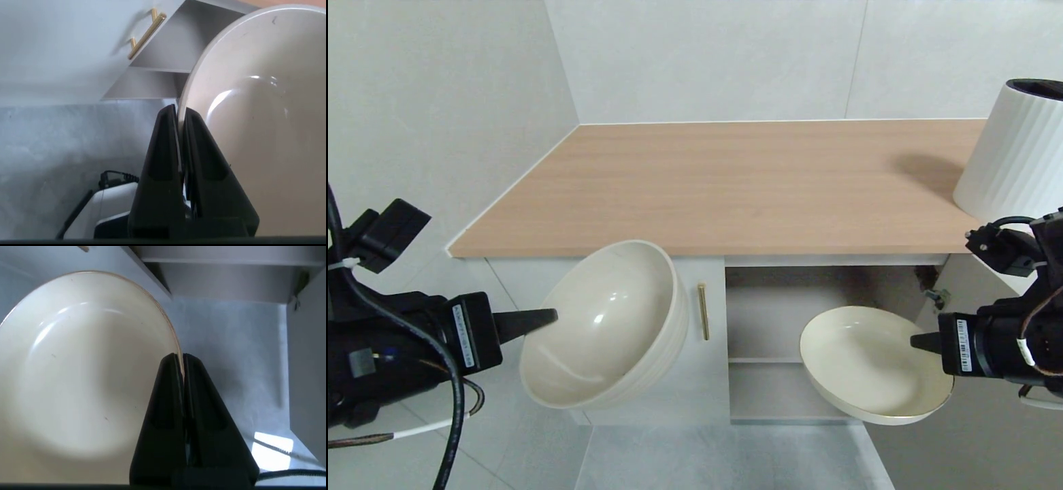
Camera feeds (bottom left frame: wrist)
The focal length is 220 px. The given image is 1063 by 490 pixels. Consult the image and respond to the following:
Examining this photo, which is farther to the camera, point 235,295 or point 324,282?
point 235,295

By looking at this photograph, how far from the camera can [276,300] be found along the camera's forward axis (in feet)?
2.200

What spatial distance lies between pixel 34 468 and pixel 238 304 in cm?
82.4

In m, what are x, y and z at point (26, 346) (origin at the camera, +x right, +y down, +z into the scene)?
(-0.103, -0.017, 0.169)

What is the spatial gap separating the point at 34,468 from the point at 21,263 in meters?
0.573

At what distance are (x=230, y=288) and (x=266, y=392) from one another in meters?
0.389

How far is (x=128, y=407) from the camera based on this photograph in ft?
0.526

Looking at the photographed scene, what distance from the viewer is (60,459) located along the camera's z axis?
162 millimetres

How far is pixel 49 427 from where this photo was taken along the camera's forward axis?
170 millimetres

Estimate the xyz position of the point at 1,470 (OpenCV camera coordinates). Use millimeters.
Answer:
(-106, 67, 147)

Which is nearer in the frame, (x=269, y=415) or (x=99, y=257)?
(x=99, y=257)

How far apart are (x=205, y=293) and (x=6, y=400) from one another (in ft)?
2.248

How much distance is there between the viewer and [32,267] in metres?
0.568

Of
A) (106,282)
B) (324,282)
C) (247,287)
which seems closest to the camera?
(106,282)

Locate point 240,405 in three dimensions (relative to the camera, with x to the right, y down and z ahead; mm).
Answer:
(292, 143, 844)

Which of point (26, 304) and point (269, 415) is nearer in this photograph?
point (26, 304)

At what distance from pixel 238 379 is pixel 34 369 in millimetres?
769

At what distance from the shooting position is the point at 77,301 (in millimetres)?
165

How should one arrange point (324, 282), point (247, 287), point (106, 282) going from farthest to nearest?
point (247, 287)
point (324, 282)
point (106, 282)

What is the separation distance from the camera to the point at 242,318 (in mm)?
822

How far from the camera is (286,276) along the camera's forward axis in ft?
2.160

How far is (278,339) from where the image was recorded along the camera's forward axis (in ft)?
2.579

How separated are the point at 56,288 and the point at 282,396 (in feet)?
2.709
